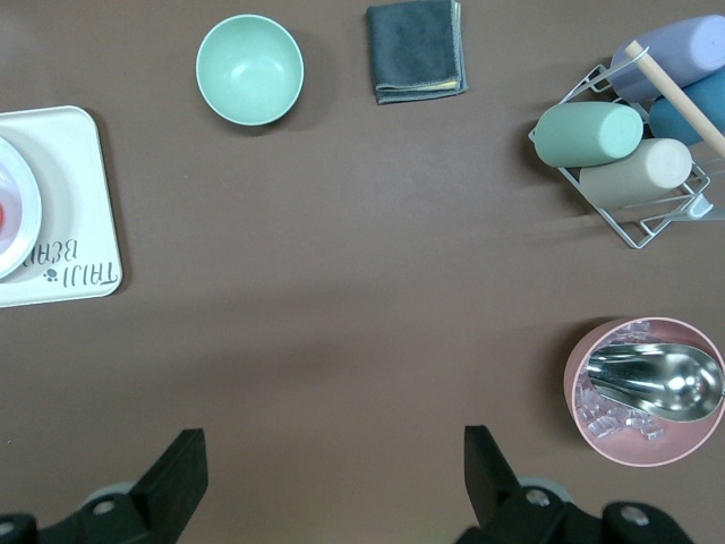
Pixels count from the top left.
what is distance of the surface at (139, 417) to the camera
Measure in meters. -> 0.652 meters
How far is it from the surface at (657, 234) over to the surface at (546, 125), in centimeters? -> 24.7 centimeters
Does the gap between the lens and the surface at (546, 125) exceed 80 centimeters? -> no
